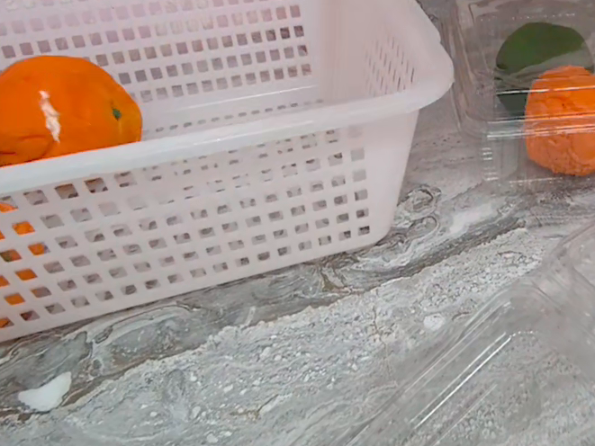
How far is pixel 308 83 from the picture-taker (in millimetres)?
499

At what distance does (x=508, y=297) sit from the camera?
305 mm

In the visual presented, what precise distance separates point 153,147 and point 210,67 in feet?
0.815

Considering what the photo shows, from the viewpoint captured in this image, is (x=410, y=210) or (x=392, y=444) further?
(x=410, y=210)

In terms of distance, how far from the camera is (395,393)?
0.279m

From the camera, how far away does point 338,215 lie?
316 millimetres

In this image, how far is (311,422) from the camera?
10.96 inches

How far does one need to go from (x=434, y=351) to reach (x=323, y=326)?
0.059 m

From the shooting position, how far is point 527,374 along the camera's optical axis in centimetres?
26.8

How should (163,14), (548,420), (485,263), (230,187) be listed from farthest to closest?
(163,14), (485,263), (230,187), (548,420)

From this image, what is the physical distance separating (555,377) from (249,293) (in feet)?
0.547

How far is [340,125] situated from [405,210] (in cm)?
13.1

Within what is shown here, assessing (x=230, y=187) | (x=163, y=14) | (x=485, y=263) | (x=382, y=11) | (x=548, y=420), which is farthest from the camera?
(x=163, y=14)

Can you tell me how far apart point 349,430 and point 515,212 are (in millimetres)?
163

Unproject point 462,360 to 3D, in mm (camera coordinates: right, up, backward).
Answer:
(78, -62, -283)

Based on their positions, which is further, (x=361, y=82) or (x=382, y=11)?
(x=361, y=82)

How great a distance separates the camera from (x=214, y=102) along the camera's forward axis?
49.8cm

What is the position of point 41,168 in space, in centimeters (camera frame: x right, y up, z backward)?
(-8.7, 1.9, -26.1)

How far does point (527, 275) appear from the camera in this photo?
31.3 centimetres

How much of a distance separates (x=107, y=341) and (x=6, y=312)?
4.3 cm

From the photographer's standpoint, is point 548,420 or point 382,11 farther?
point 382,11

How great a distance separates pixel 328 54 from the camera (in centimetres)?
48.7

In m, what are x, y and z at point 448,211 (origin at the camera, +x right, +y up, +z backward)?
(0.094, 0.006, -0.367)
